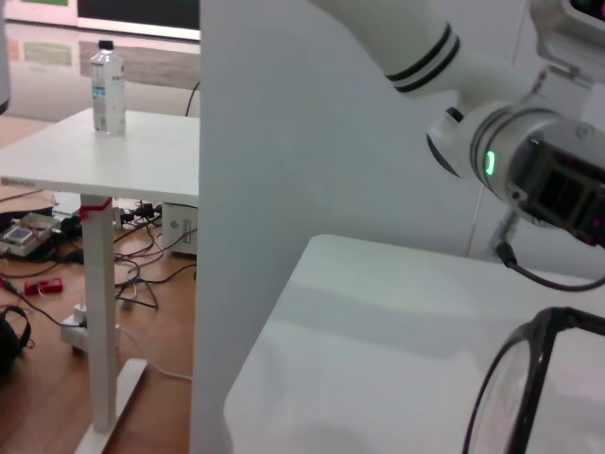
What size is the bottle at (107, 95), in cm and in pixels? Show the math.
Actual size ≈ 16.7 cm
Edges: (106, 40), (109, 133)
Apparent size = √((109 - 106)² + (133 - 40)²) = 93 px
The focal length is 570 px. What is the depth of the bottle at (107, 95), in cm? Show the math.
Depth = focal length · actual size / apparent size = 570 · 16.7 / 93 = 102.4 cm
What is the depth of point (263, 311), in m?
0.812
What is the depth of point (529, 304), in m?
0.656
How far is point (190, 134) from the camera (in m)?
1.083
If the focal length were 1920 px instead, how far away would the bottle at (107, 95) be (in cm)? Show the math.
Depth = focal length · actual size / apparent size = 1920 · 16.7 / 93 = 344.8 cm
